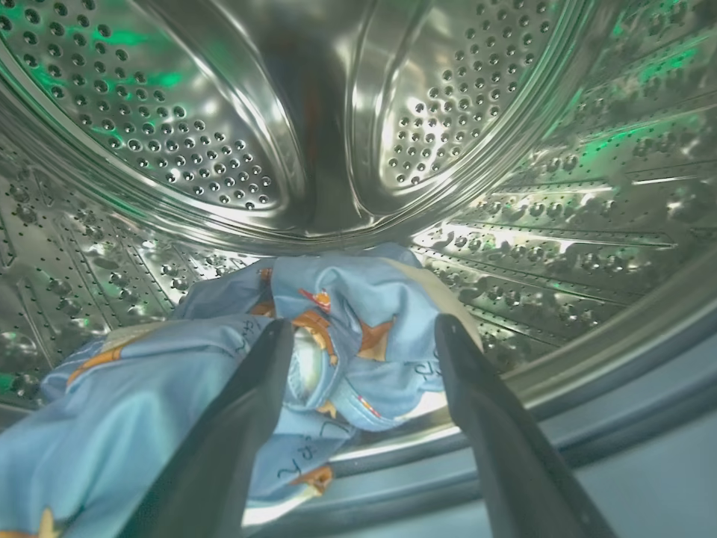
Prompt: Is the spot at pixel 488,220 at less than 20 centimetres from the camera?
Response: No

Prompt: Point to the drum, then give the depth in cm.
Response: 194,112, 33.4 centimetres

